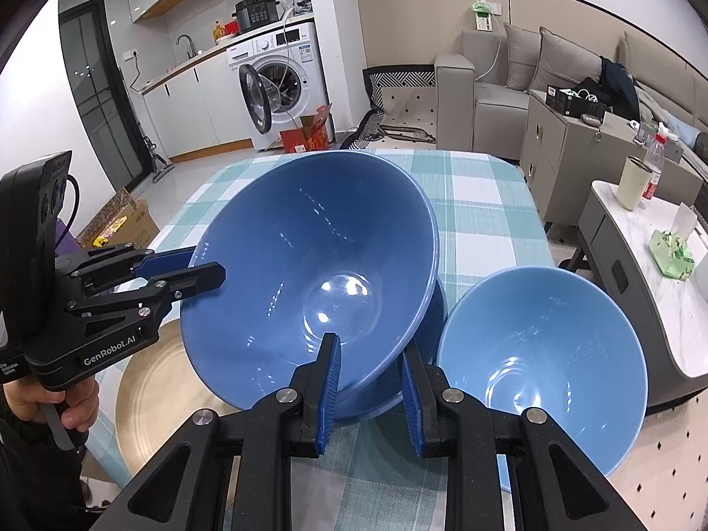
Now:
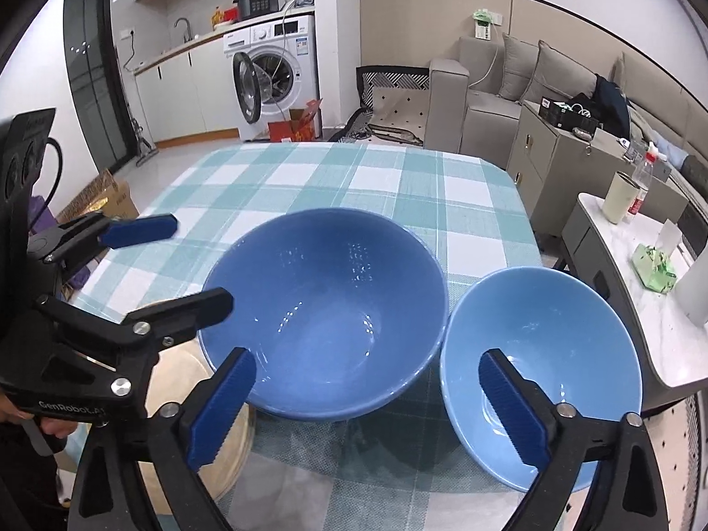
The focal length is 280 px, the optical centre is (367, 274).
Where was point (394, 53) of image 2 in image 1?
[399, 52]
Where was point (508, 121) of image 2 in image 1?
[518, 112]
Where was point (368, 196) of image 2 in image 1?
hidden
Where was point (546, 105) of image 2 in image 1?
[552, 93]
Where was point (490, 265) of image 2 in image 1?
[498, 264]
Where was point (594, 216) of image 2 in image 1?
[608, 204]
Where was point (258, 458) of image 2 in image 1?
hidden
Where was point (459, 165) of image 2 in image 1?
[467, 163]
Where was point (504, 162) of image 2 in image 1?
[516, 154]
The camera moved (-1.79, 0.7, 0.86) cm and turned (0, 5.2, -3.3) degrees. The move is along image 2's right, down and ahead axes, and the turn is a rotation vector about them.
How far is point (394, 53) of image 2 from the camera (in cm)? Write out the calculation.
In image 1: (399, 52)
Lens distortion: too large to triangulate
Depth ≈ 152.7 cm
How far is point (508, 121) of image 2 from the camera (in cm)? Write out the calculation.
In image 1: (518, 112)
Lens distortion: too large to triangulate
Depth ≈ 108.2 cm
